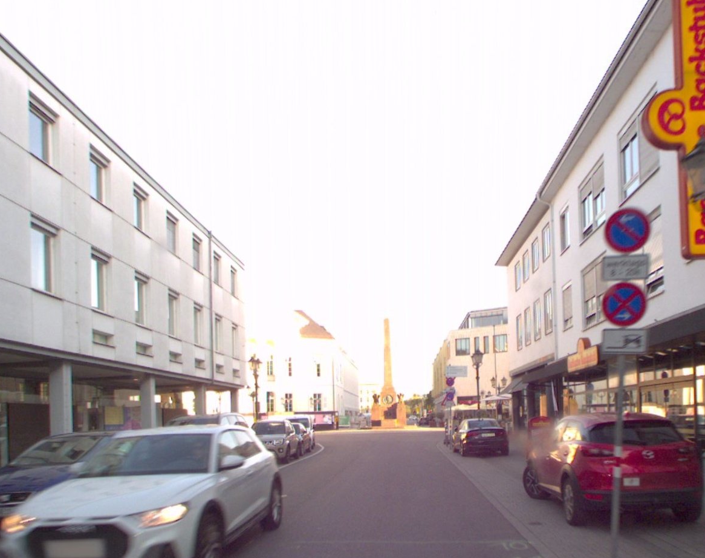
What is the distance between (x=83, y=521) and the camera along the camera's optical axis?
5.00 meters

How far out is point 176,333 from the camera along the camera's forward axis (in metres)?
28.1

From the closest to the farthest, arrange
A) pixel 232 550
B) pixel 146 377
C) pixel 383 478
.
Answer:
pixel 232 550 → pixel 383 478 → pixel 146 377

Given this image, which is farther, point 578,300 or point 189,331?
point 189,331

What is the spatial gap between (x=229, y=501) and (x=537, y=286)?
1046 inches

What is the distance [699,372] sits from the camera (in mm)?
13222

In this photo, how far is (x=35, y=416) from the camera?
70.6 feet

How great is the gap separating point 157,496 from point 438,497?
6325 mm

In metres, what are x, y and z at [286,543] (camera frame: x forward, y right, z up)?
(6.68, -0.81, -3.12)

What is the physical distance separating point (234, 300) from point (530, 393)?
18644 millimetres

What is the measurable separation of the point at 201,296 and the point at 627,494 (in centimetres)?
2697

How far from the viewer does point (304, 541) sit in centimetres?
673

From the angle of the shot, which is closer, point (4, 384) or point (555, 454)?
point (555, 454)

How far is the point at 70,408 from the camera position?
1911 centimetres

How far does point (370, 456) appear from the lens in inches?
881

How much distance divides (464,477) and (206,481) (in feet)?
30.3

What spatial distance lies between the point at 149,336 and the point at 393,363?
1543 inches

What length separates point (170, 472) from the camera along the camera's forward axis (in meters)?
5.90

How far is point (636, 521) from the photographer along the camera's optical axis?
7.34m

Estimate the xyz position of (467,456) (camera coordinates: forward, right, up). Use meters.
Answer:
(20.57, 4.23, -6.36)

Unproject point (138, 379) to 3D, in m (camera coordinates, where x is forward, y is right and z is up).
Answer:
(25.25, -9.07, -4.24)

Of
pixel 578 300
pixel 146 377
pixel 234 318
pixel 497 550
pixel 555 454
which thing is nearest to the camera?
pixel 497 550

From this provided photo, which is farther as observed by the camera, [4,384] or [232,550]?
[4,384]
